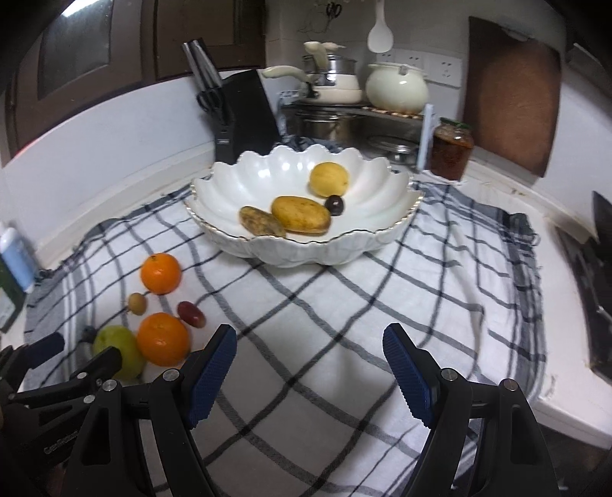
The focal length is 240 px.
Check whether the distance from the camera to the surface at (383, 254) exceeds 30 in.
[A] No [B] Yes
A
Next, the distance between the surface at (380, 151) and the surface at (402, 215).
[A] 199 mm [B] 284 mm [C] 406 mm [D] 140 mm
C
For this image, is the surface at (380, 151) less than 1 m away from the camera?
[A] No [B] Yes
B
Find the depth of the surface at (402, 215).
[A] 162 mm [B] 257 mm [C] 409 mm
B
